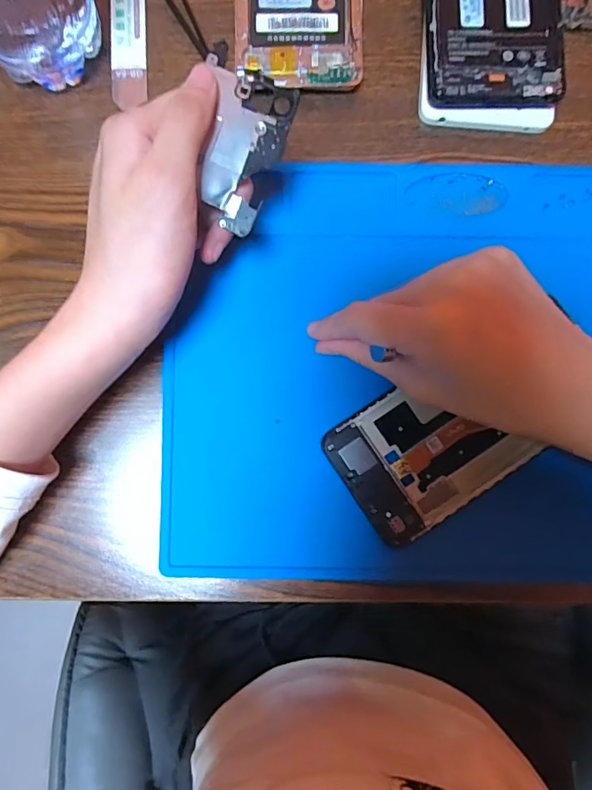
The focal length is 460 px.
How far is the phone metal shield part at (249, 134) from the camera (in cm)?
19.7
